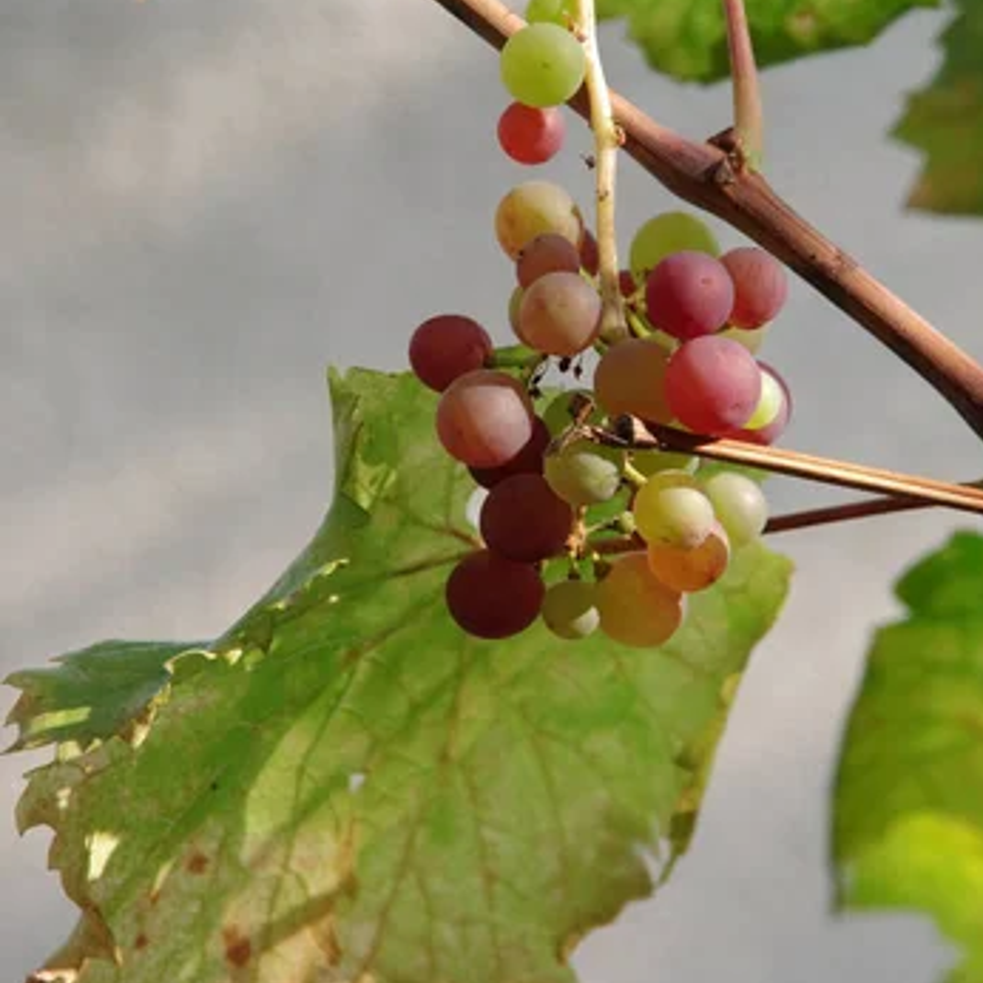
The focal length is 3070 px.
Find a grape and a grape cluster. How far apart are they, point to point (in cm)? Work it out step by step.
Grape: at (484, 419), depth ~ 44.9 cm
Grape cluster: at (669, 288), depth ~ 45.0 cm
Difference across the image ~ 3.3 cm
Depth difference = 45.0 - 44.9 = 0.1 cm
Distance = sqrt(difference across the image**2 + depth difference**2) = sqrt(3.3**2 + 0.1**2) = 3.3 cm
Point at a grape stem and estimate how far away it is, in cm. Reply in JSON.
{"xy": [598, 117], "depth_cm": 46.3}
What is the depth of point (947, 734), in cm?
44.7
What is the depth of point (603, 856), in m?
0.54
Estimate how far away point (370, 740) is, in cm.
55.0
